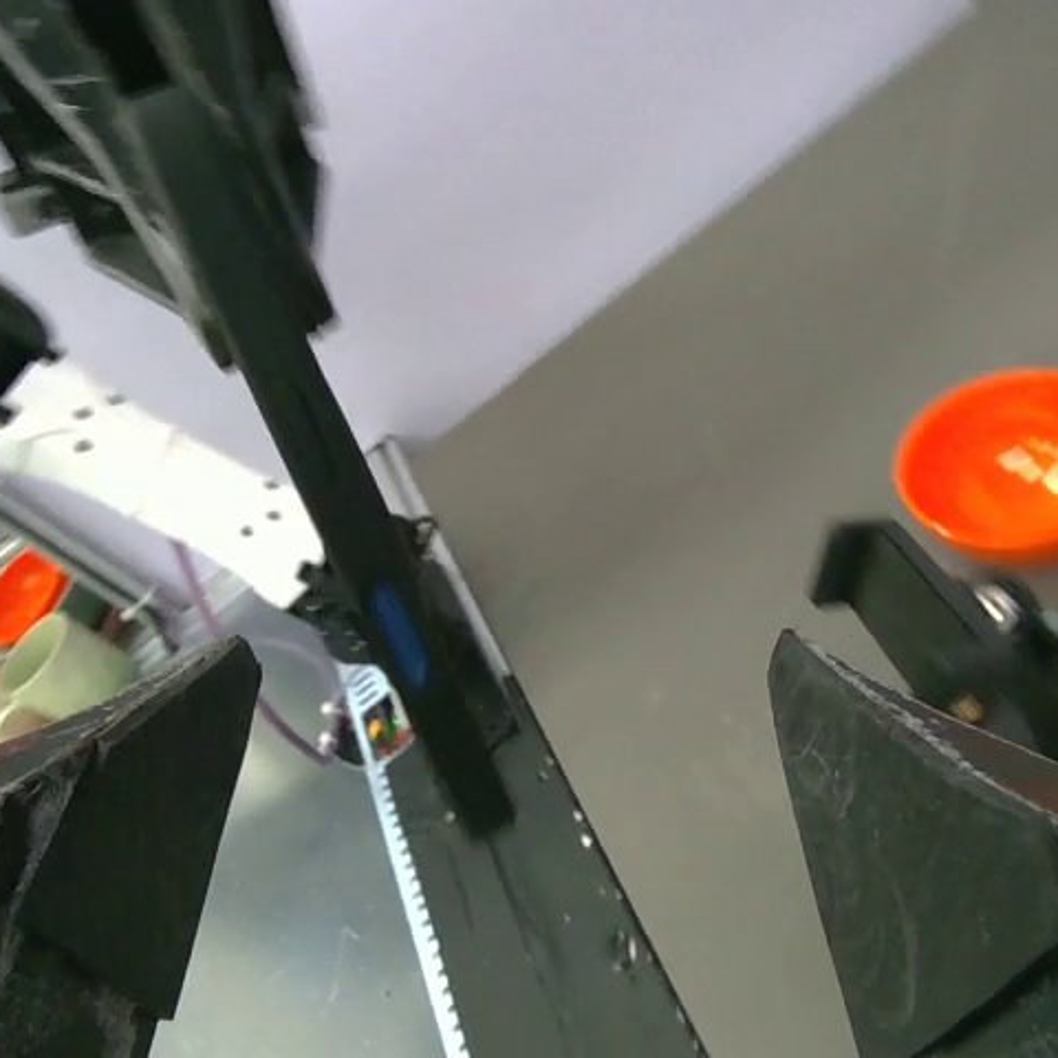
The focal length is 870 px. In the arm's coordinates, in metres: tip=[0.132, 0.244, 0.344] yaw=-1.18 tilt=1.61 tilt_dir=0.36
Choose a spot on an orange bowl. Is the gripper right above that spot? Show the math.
Orange bowl: at (1023, 461)
Going straight down, the gripper lands at: (915, 1049)
Error right in the image ≈ 0.142 m
Error up in the image ≈ 0.257 m
Image right, in the arm's axes = (cos(yaw), sin(yaw)) = (cos(-1.18), sin(-1.18)) = (0.381, -0.925)
Image up, in the arm's axes = (-sin(yaw), cos(yaw)) = (0.925, 0.381)
Move = error right × image right + error up × image up = 0.142 × (0.381, -0.925) + 0.257 × (0.925, 0.381) = (0.292, -0.033) m
Goal = tip + move = (0.132, 0.244) + (0.292, -0.033) = (0.424, 0.211) m
Length of the move = √(0.292² + (-0.033)²) = 0.294 m
Lined up (within 0.02 m)? 0.294 ≥ 0.02, so no
